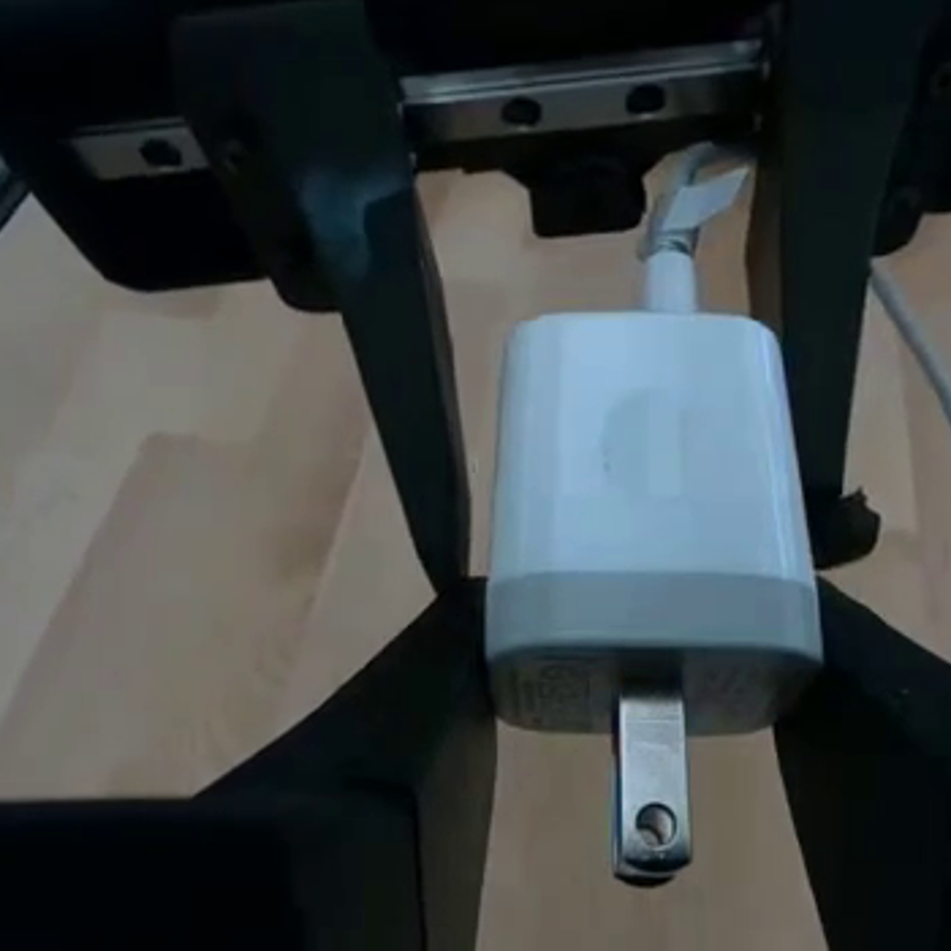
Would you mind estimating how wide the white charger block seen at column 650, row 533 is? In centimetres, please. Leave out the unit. 3.0
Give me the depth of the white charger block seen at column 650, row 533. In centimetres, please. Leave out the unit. 8.1
